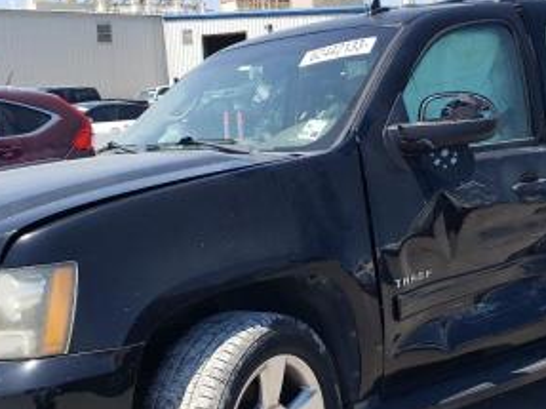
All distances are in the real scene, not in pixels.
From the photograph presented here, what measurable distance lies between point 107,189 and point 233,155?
634mm

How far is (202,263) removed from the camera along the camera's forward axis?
10.1ft

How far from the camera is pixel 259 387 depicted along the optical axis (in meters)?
3.15

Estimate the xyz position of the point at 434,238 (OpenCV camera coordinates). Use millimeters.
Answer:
(620, 131, 3744)

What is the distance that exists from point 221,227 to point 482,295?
130 centimetres

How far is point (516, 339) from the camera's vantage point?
161 inches

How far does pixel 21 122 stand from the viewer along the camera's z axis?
952 centimetres

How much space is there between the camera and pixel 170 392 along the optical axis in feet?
9.75

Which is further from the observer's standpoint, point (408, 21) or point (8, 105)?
point (8, 105)

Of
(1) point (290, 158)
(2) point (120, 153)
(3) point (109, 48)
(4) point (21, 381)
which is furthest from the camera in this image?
(3) point (109, 48)

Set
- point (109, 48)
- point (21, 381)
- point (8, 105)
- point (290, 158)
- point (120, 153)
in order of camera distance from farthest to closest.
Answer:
1. point (109, 48)
2. point (8, 105)
3. point (120, 153)
4. point (290, 158)
5. point (21, 381)

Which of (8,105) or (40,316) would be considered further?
(8,105)

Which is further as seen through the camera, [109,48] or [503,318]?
[109,48]

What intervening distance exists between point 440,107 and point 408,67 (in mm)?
200

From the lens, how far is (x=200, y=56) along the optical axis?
43.3m

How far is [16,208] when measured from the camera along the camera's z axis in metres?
3.07

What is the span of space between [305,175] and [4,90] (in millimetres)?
6841

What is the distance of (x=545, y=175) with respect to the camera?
4.21 meters

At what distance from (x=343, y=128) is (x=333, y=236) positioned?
1.48 ft

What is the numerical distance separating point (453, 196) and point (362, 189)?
0.46 meters

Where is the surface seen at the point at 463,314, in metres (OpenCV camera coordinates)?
(0.76, 0.44, 3.86)

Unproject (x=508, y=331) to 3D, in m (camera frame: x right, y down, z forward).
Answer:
(0.98, 0.53, 4.03)

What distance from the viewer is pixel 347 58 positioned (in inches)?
157
